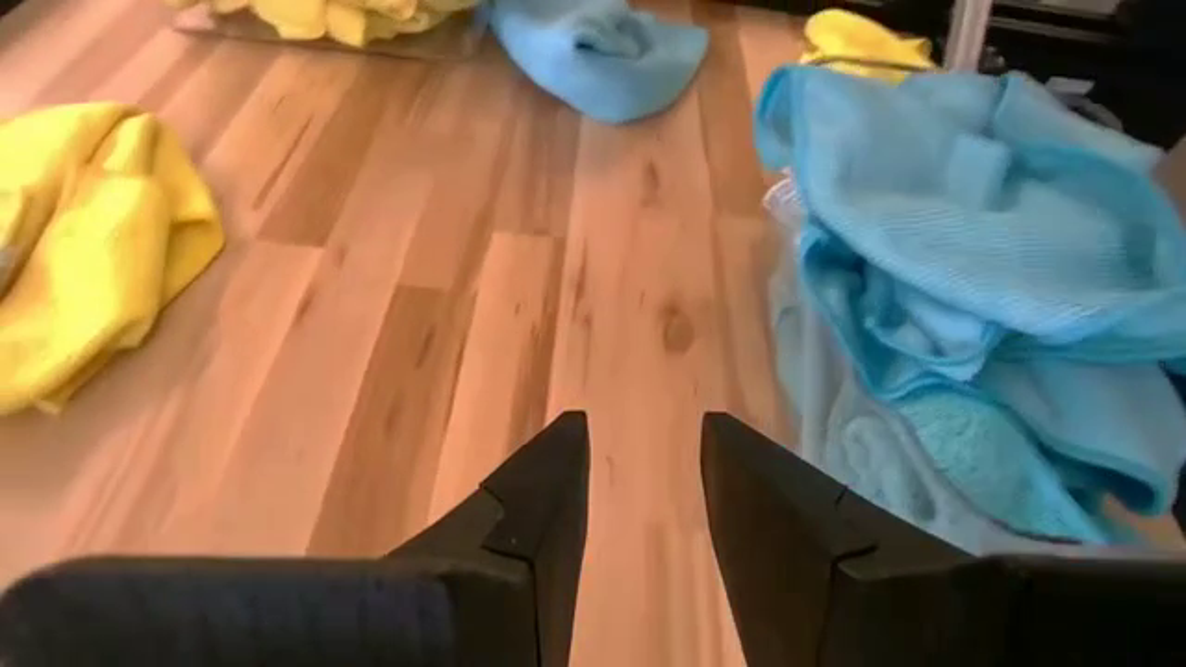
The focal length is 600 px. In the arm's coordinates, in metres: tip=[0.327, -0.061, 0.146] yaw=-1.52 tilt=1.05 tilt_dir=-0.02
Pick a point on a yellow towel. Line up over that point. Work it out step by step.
Yellow towel: at (84, 232)
Going straight down, the gripper lands at: (577, 648)
Offset right in the image ≈ -0.241 m
Offset up in the image ≈ 0.161 m
Image right, in the arm's axes = (cos(yaw), sin(yaw)) = (cos(-1.52), sin(-1.52)) = (0.051, -0.999)
Image up, in the arm's axes = (-sin(yaw), cos(yaw)) = (0.999, 0.051)
Move = offset right · image right + offset up · image up = -0.241 · (0.051, -0.999) + 0.161 · (0.999, 0.051) = (0.149, 0.249) m
New position = tip + move = (0.327, -0.061) + (0.149, 0.249) = (0.476, 0.188) m
Distance to move = √(0.149² + 0.249²) = 0.290 m
Already lined up (within 0.02 m)? 0.290 ≥ 0.02, so no
